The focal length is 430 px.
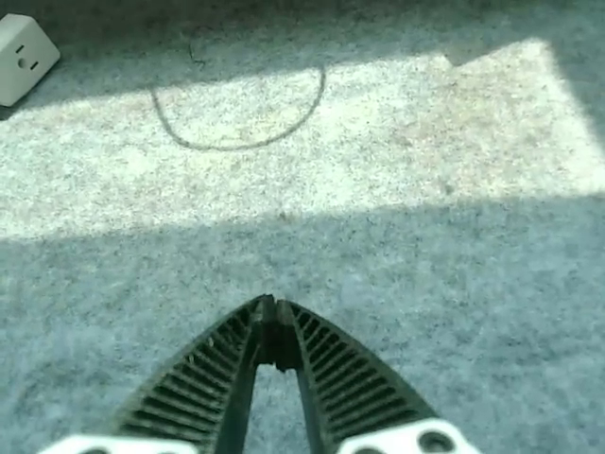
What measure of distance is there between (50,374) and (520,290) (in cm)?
18.5

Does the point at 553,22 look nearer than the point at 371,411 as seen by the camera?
No

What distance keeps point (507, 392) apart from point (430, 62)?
17.2cm

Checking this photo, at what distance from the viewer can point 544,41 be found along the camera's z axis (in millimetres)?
236

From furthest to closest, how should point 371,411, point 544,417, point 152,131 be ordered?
point 152,131, point 544,417, point 371,411

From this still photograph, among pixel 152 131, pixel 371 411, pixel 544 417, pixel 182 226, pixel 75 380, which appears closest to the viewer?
pixel 371 411

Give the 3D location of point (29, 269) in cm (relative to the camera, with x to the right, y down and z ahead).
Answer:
(-12.8, 1.9, 19.2)

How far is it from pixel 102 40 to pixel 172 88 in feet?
0.248

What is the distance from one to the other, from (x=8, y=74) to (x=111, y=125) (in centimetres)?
6.9

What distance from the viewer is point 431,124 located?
213mm

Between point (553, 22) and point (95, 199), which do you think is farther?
point (553, 22)

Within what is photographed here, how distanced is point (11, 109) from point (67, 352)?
16.5 centimetres

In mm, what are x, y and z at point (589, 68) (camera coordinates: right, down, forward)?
(144, -83, 223)

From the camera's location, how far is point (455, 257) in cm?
17.5

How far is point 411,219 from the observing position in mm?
186

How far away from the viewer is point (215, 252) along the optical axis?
0.187 meters

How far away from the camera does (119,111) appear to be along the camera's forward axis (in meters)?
0.240

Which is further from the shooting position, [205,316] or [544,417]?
[205,316]

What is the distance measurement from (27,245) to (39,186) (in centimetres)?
3.5

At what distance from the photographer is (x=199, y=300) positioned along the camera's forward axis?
17.6 centimetres

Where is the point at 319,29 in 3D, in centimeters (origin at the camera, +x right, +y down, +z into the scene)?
(0.3, -12.0, 25.9)

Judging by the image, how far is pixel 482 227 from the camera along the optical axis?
181 millimetres

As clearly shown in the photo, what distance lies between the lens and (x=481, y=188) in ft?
0.625
